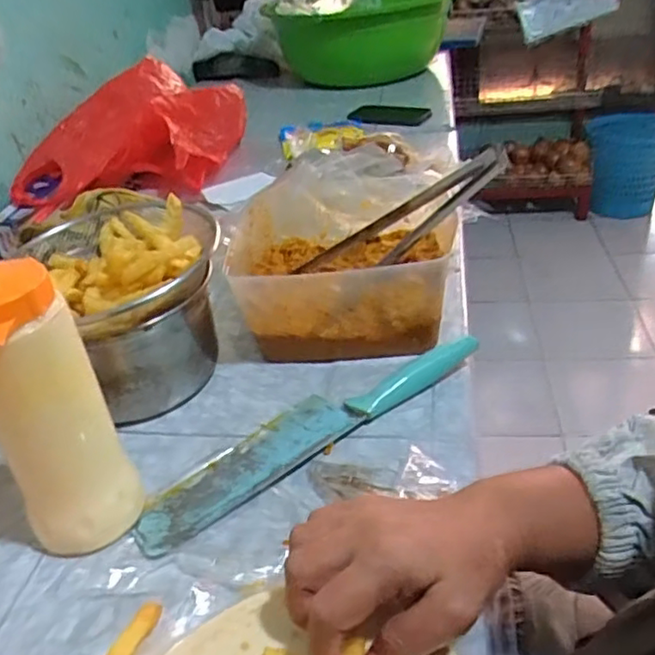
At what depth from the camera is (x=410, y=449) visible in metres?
0.475

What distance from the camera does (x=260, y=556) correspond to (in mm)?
417

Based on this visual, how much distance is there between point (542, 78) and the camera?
2.350 m

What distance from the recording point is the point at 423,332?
560 millimetres

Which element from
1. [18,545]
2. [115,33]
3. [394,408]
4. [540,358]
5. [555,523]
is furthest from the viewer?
[540,358]

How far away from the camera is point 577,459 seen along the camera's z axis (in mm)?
386

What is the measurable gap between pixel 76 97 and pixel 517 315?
4.433ft

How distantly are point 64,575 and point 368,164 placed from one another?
49.2 cm

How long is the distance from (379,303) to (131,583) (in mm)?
292

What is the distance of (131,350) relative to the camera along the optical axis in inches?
19.74

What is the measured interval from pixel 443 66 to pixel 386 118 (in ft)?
1.583

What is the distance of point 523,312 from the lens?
1.927 m

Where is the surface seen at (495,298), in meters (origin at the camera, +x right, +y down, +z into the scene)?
(0.528, -0.091, 1.996)

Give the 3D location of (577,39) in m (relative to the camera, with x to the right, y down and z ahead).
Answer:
(0.863, -0.997, 2.186)

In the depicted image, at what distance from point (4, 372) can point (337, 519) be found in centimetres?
20.6

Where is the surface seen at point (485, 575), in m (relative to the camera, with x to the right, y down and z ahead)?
(0.078, 0.123, 0.315)

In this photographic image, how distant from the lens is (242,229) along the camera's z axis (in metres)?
0.623

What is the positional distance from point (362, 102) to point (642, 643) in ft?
3.703

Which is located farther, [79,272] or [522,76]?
[522,76]

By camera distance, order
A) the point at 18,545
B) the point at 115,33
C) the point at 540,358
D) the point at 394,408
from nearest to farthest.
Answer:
the point at 18,545 → the point at 394,408 → the point at 115,33 → the point at 540,358

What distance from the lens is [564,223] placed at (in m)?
2.329

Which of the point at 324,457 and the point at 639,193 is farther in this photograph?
the point at 639,193
